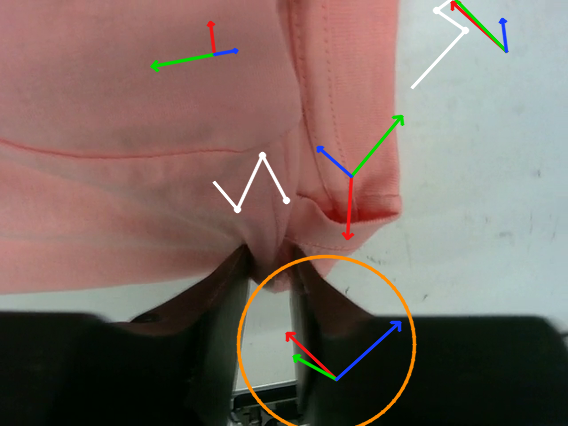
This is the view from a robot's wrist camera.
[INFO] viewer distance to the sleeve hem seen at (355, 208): 0.129 meters.
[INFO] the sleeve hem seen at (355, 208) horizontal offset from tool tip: 0.033 meters right.
